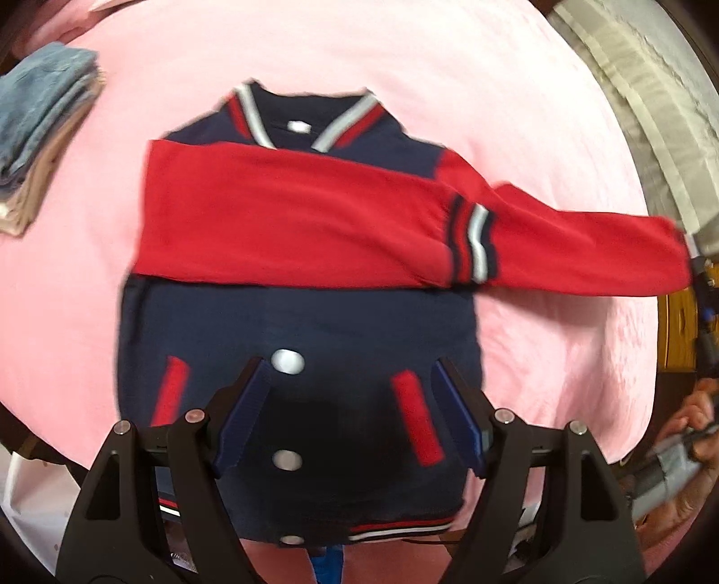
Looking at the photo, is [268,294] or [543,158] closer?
[268,294]

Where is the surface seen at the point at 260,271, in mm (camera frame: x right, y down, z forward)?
(-69, -17, 195)

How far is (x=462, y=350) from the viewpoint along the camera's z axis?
0.706ft

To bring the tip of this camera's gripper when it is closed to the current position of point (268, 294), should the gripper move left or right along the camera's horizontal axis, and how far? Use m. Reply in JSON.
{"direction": "left", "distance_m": 0.063}

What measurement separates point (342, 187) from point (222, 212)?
9.7 centimetres

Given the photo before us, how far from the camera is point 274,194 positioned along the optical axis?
0.197m

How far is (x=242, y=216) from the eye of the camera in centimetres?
19.6

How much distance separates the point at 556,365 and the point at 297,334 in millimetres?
277

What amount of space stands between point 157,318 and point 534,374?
0.358 metres

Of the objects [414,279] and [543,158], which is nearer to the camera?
[414,279]

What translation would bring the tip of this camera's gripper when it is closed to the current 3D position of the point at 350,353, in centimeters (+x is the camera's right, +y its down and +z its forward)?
(-0.2, 0.7, 6.6)

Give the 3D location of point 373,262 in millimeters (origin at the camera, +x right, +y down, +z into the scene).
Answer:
(15, -24, 207)

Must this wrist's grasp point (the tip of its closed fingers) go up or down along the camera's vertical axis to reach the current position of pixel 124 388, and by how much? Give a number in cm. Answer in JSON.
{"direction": "down", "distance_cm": 4.4}

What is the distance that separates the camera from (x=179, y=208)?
185 mm

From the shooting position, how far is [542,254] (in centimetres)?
21.1

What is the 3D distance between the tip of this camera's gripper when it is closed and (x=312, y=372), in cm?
6.8

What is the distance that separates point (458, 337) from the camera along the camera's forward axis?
216mm

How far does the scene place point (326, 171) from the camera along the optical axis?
20.2 cm

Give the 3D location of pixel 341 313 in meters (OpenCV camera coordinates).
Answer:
(-0.009, 0.014, 0.203)

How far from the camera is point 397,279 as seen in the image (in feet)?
0.687

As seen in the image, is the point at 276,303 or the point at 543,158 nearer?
the point at 276,303

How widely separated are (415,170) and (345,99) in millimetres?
110

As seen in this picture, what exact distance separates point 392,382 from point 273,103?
281 millimetres

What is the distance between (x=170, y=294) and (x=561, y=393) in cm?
41.6

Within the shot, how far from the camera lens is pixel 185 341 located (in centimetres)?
18.0
